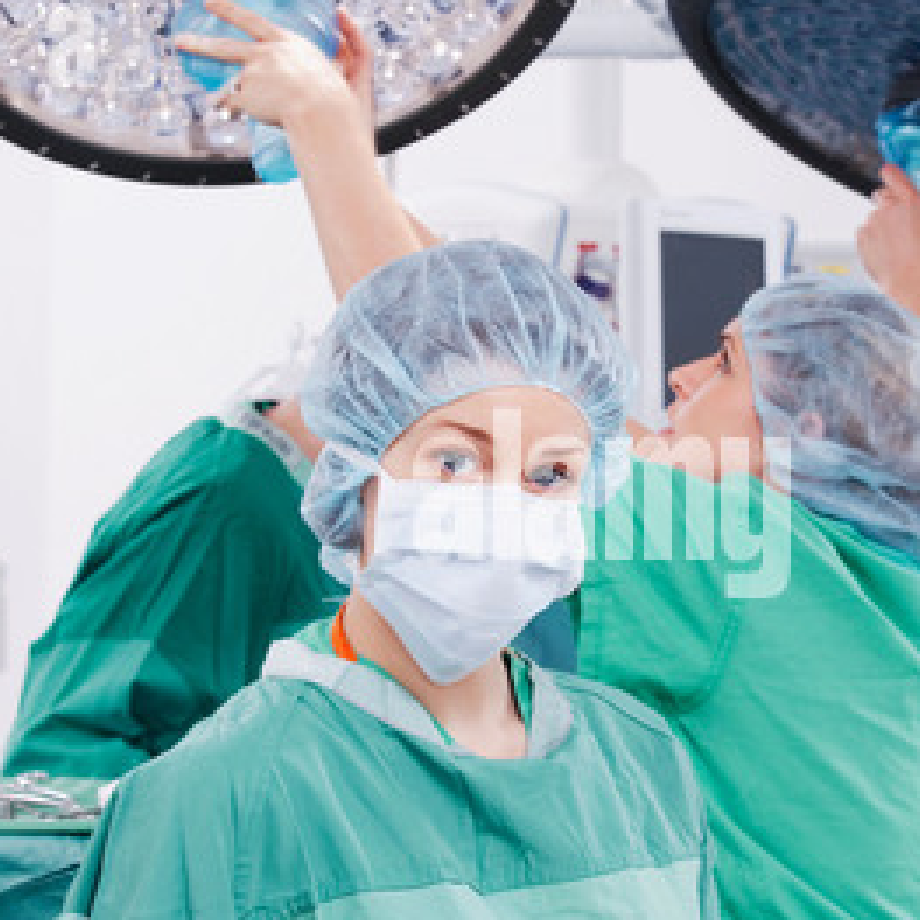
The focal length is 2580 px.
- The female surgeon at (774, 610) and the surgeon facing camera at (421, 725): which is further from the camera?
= female surgeon
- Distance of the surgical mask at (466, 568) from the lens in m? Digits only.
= 1.50
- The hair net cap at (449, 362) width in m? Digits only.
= 0.19
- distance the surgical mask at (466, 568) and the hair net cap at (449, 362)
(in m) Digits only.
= 0.12
